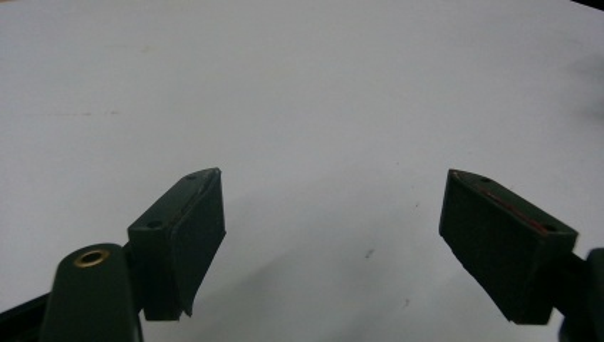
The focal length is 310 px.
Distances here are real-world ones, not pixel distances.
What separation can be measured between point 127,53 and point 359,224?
19.2cm

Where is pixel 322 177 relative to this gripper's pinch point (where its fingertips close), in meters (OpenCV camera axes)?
(0.000, -0.004, 0.037)

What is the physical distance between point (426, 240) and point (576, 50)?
256 mm

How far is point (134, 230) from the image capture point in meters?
0.064

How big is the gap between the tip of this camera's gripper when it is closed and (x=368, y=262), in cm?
3.5

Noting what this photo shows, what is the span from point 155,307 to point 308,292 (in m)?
0.059

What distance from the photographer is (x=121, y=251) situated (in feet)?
0.212

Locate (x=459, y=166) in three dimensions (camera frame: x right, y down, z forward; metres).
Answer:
(0.082, -0.003, 0.162)

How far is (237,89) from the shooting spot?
0.191 m

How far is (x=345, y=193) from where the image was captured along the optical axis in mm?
145

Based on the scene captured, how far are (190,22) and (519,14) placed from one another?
1.022 feet

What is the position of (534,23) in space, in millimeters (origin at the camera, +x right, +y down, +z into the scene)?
(221, -141, 292)

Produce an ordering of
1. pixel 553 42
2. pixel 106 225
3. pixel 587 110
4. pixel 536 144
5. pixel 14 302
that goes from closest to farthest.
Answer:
pixel 14 302, pixel 106 225, pixel 536 144, pixel 587 110, pixel 553 42

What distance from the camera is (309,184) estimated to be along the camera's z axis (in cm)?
14.7

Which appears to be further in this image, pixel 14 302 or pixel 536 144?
pixel 536 144

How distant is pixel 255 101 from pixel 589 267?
162 mm

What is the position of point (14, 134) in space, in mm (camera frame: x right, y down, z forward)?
(-144, -18, 154)

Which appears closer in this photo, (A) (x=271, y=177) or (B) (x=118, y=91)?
(A) (x=271, y=177)

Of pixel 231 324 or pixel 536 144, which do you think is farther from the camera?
pixel 536 144

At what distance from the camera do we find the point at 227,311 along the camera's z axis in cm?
10.8

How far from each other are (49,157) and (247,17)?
0.592 ft

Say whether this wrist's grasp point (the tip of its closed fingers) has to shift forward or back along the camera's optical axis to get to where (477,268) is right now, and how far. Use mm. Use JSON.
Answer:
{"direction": "back", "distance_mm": 31}

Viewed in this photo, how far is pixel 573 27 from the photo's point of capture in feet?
0.955

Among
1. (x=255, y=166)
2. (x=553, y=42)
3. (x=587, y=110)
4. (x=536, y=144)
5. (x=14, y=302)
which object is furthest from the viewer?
(x=553, y=42)

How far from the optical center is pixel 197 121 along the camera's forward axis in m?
0.170

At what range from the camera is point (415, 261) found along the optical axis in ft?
0.411

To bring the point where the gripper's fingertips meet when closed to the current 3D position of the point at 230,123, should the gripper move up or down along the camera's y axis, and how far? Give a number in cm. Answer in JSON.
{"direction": "up", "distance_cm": 3.4}
